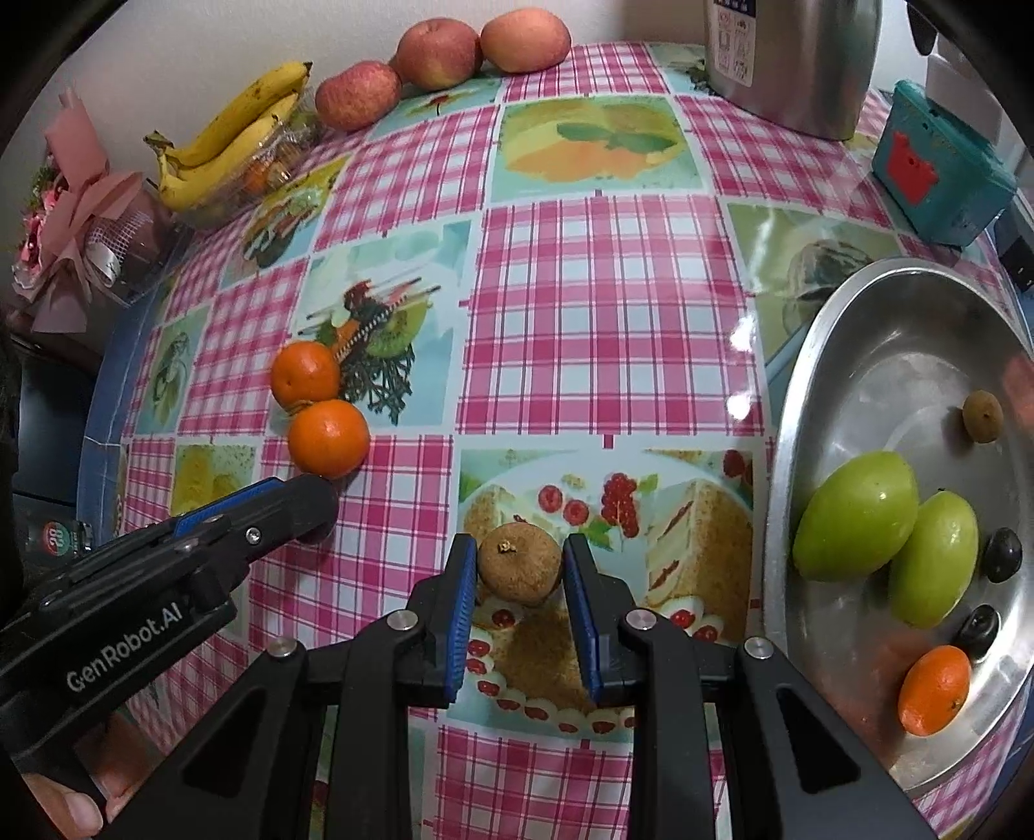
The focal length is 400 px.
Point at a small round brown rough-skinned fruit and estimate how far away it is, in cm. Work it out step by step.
Pixel: (518, 558)
Endpoints: (478, 551), (558, 573)
Apparent size = √((558 - 478)² + (573 - 551)²) = 83 px
True size ≈ 2.4 cm
Depth = focal length · true size / apparent size = 400 · 2.4 / 83 = 11.6 cm
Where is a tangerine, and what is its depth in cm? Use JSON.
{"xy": [328, 435], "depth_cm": 14.1}
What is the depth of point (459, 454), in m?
0.157
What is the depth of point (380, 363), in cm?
17.8
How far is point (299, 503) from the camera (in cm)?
12.4
